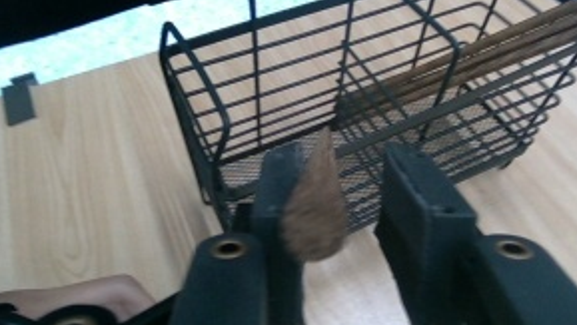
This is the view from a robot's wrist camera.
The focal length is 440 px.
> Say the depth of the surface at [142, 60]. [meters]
around 0.383 meters
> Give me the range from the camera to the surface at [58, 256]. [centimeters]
around 27.6 centimeters
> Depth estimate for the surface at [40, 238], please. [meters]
around 0.283 meters
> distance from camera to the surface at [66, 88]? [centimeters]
around 36.2 centimeters
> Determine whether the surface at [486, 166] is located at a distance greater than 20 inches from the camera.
no
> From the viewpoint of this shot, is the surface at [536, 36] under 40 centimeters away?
yes
